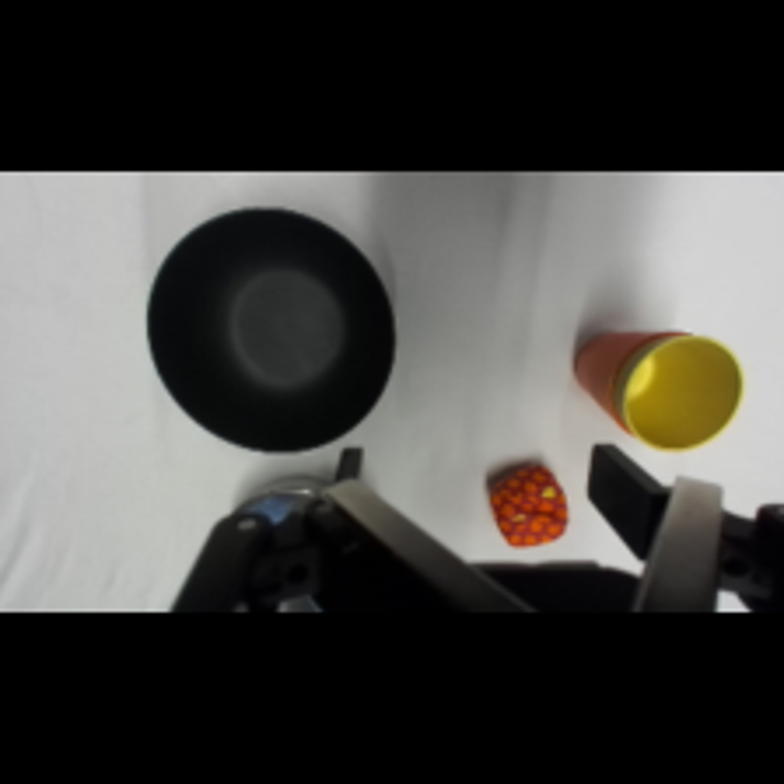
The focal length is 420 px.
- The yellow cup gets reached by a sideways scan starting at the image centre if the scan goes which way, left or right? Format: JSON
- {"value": "right"}
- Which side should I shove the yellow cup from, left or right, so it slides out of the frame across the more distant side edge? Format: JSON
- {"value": "right"}
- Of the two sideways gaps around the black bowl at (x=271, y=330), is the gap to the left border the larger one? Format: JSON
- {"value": "no"}
